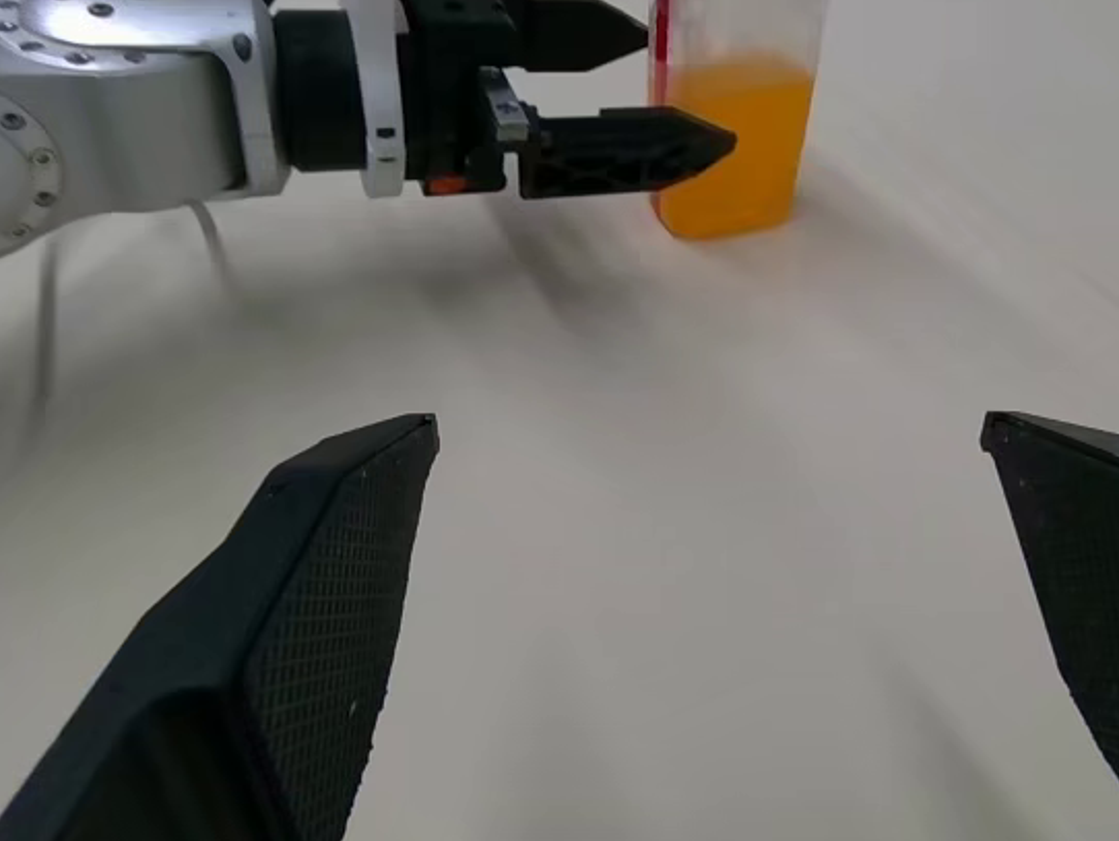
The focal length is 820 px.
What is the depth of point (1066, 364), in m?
0.278
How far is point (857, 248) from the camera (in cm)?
32.7
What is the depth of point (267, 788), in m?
0.060
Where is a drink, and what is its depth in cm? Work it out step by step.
Location: (756, 98)
Edge pixels: (721, 236), (743, 59)
Apparent size = √((743 - 721)² + (236 - 59)²) = 178 px
Real size ≈ 7.0 cm
Distance from the camera = focal length × real size / apparent size = 820 × 7.0 / 178 = 32.2 cm
